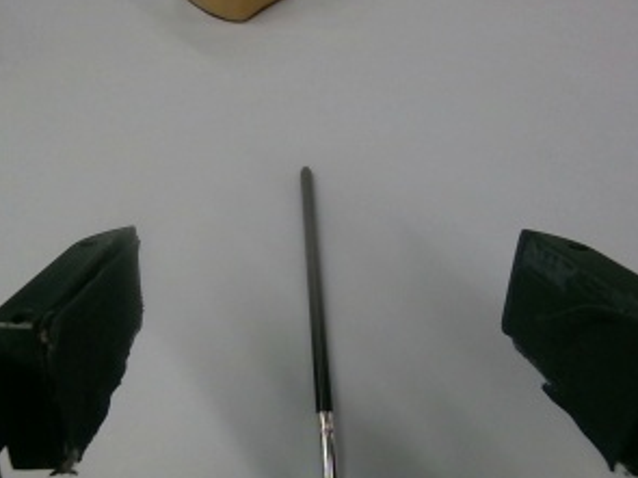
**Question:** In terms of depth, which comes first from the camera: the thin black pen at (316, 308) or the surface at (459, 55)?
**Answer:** I'd say the thin black pen at (316, 308).

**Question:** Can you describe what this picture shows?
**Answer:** A slender dark rod with a silvery section lies on a plain pale surface between two dark gripper fingers, with a bit of something tan at the top edge.

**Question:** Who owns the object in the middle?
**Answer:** I can't tell from the photo.

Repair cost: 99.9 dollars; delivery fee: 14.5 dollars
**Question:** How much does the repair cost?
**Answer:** The repair costs 99.9 dollars.

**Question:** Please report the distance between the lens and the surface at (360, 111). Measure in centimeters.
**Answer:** Close to 25.3cm.

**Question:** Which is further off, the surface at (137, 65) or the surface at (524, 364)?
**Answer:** Farther: the surface at (137, 65)

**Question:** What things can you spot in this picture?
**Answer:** I can see a thin dark stick with a shiny metal part, two dark gripper fingers, and part of a tan object on a pale surface.

